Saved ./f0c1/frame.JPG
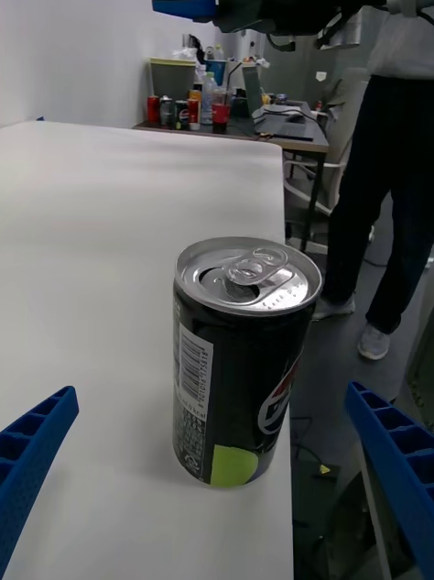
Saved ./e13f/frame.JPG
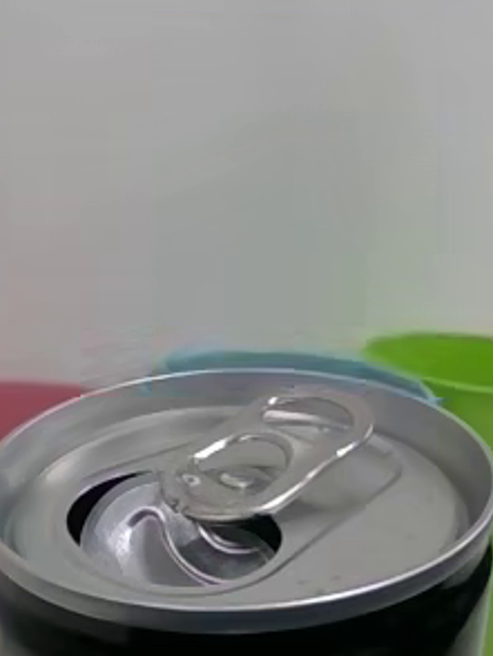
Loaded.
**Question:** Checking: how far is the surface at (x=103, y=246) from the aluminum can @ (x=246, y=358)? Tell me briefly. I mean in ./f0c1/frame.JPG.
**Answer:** Roughly 27.2 centimetres in a straight line.

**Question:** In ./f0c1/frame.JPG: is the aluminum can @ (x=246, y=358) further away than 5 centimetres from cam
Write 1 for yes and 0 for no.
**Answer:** 1

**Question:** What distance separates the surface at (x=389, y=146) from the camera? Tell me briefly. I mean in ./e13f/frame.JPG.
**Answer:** Roughly 62.4 centimetres from the viewpoint.

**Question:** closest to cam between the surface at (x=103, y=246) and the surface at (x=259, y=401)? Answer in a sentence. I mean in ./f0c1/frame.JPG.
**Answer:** It's the surface at (x=259, y=401).

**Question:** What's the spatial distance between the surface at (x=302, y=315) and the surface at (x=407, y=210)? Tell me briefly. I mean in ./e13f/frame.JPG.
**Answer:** 11.5 centimetres

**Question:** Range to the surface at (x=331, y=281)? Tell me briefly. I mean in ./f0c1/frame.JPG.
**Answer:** 166.5 centimetres, roughly.

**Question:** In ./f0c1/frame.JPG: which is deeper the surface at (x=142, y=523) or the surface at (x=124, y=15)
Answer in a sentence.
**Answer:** The surface at (x=124, y=15) is further.

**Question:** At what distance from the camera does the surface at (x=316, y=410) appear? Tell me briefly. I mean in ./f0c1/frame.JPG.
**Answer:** About 129.7 centimetres.

